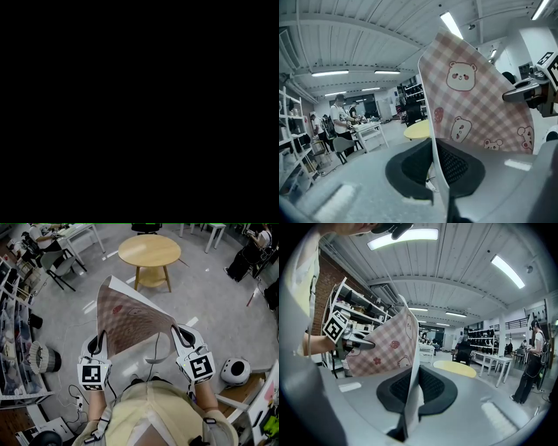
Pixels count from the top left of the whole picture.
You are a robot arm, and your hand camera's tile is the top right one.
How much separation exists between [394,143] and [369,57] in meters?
2.980

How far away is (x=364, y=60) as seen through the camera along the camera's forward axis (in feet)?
7.796

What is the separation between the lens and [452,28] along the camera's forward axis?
47.19 inches

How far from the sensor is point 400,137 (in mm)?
2920

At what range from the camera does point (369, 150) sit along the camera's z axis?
228.4 cm

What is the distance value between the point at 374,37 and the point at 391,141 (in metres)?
3.123

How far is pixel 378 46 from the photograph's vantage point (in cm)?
190.2

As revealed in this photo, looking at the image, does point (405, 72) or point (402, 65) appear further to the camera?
point (405, 72)

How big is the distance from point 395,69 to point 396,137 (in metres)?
3.197

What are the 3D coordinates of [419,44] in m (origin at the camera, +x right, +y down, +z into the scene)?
(-0.029, -2.230, 2.190)

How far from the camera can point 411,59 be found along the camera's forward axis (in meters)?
3.211

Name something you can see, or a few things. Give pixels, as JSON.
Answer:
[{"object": "cloth", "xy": [480, 107]}]

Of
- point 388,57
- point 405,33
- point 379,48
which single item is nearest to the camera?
point 405,33

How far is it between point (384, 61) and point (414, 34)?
1.693 meters

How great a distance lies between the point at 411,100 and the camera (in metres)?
2.600

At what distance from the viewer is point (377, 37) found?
1.524 m

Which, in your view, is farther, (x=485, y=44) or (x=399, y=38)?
(x=485, y=44)

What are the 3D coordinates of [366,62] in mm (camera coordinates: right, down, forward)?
(-2015, -1742, 2568)
